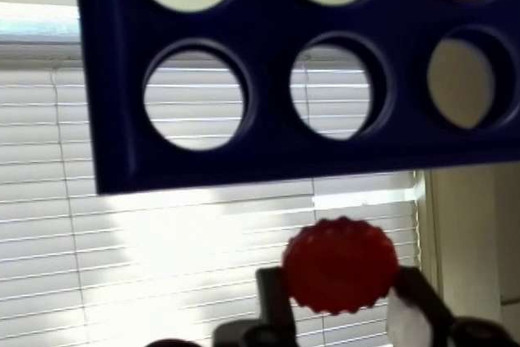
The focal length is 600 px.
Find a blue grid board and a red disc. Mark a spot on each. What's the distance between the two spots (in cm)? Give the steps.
Blue grid board: at (263, 23), depth ≈ 14.9 cm
Red disc: at (340, 254), depth ≈ 15.6 cm
Difference across the image ≈ 6.1 cm
Depth difference = 15.6 − 14.9 = 0.7 cm
Straight-line distance = √(difference across the image² + depth difference²) = √(6.1² + 0.7²) = 6.1 cm
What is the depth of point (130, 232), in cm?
73.4
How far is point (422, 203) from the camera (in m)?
0.858
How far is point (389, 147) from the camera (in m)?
0.155
